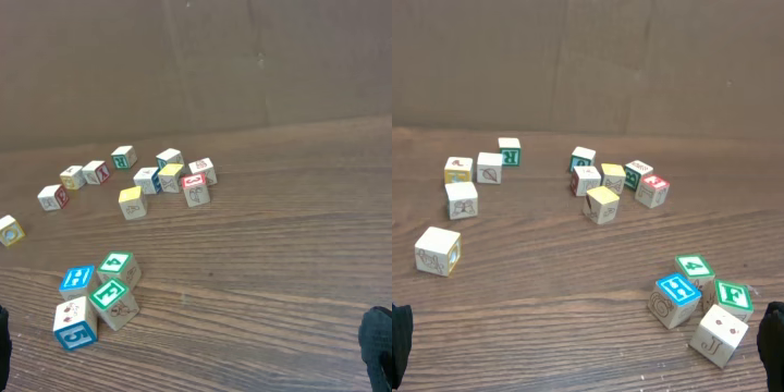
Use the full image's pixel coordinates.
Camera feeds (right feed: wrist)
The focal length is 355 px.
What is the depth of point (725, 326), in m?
0.28
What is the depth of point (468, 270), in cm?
33.0
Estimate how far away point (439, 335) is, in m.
0.27
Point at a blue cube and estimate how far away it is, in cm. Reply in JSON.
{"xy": [676, 291], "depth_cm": 30.5}
